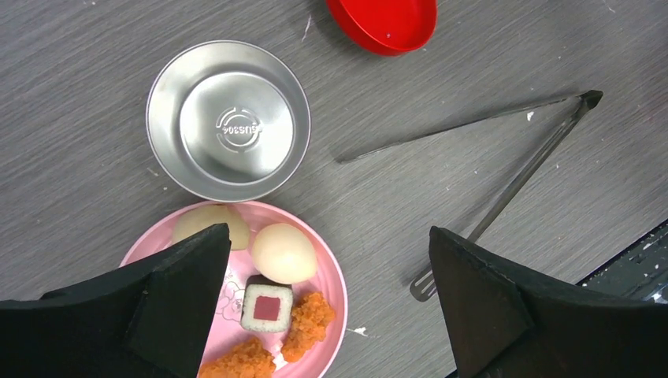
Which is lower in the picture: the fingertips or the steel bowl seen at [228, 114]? The fingertips are lower in the picture.
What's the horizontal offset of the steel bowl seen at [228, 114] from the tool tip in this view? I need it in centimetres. It comes to 8.8 cm to the left.
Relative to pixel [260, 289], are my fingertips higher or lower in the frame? In the frame, the fingertips appear higher than pixel [260, 289].
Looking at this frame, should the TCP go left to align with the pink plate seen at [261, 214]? Yes
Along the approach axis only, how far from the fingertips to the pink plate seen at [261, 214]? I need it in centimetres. 8.9 cm forward.
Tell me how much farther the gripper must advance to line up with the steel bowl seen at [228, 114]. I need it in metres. Approximately 0.158 m.
